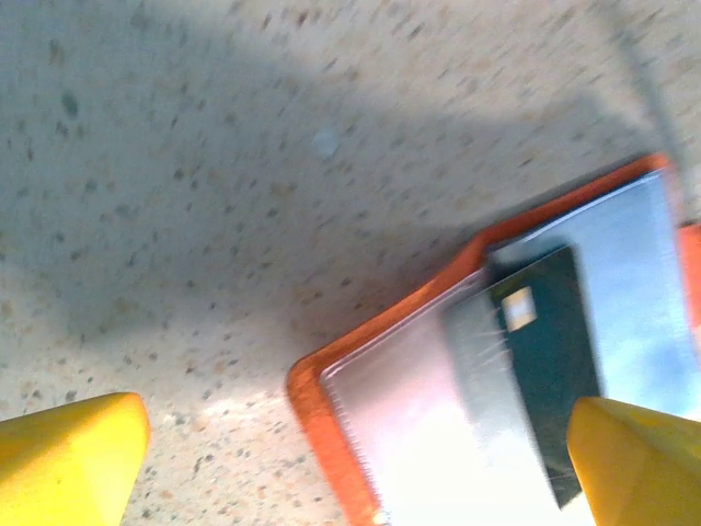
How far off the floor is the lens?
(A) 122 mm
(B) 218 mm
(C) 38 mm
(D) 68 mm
A

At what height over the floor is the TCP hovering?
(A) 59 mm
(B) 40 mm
B

